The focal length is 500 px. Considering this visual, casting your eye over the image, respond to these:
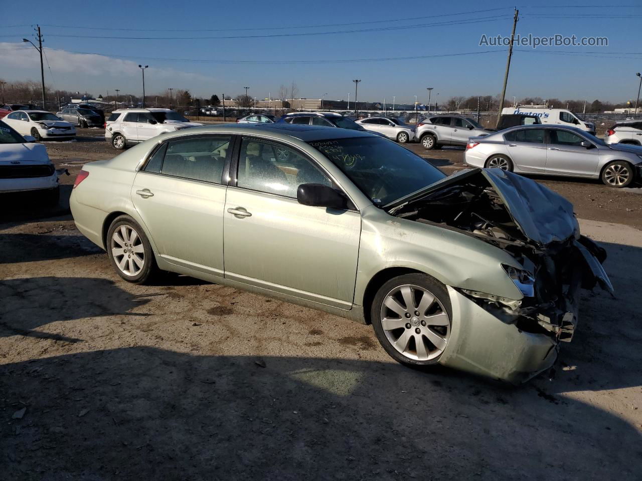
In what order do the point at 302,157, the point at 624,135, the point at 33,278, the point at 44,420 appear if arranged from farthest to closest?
the point at 624,135 > the point at 33,278 > the point at 302,157 > the point at 44,420

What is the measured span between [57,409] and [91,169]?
3.19 metres

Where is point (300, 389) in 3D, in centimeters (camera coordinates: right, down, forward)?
(-14, 100, 340)

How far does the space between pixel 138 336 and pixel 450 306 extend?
250 cm

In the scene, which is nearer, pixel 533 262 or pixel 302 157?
pixel 533 262

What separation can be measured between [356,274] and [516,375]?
4.20ft

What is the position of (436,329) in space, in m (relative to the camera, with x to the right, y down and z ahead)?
(0.81, 0.63, 3.53)

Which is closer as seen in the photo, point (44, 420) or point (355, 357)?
point (44, 420)

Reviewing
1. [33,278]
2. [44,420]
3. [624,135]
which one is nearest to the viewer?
[44,420]

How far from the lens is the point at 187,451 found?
2.78m

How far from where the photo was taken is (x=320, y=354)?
12.7ft

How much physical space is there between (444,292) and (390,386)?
737mm

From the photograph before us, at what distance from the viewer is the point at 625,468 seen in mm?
2680

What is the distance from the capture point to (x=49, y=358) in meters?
3.74

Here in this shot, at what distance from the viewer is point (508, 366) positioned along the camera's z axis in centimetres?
322

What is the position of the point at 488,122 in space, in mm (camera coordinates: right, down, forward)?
(17834, -12593, 53781)

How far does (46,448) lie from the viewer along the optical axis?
2770 millimetres

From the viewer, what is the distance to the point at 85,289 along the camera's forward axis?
516cm

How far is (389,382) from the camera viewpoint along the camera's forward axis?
3492mm

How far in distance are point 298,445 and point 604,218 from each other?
336 inches

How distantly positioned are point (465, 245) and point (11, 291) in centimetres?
441

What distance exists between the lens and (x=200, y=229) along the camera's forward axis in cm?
456

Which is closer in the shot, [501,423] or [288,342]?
[501,423]
